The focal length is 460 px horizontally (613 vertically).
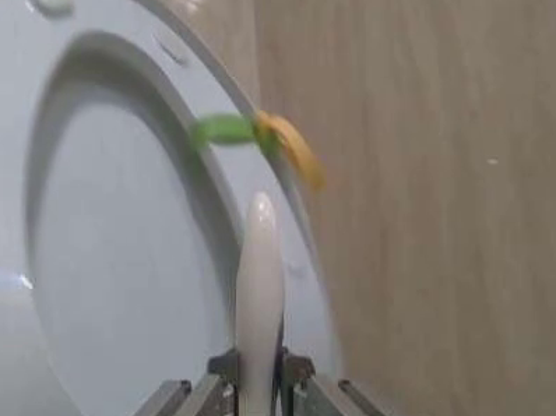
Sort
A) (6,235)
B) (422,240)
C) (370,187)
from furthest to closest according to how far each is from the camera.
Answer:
(370,187) > (422,240) > (6,235)

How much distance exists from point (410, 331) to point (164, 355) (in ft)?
1.548

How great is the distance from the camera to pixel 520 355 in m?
0.646

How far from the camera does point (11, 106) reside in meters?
0.357

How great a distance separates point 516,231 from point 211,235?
44.7 cm

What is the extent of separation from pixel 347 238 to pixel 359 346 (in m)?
0.152

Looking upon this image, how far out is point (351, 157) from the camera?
34.55 inches

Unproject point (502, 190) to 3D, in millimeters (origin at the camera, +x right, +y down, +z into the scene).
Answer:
(323, -18, 684)

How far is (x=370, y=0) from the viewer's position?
87.9 centimetres

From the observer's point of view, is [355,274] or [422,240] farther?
[355,274]

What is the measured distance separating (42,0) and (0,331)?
0.273 m

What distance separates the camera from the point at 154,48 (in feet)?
1.643

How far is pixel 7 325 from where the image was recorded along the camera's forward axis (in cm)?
28.1

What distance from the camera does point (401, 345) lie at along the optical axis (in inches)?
30.25

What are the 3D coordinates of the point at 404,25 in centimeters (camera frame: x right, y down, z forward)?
(21.9, -23.9, 82.3)

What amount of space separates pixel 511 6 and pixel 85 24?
595 millimetres

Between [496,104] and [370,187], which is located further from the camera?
[370,187]

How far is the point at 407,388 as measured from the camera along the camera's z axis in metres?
0.750

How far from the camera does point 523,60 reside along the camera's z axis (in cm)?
68.1

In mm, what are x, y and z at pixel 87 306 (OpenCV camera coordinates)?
(-169, 66, 388)

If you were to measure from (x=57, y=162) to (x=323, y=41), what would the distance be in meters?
0.656

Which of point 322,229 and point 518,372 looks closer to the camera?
point 518,372

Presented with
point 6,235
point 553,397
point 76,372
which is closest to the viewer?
point 6,235
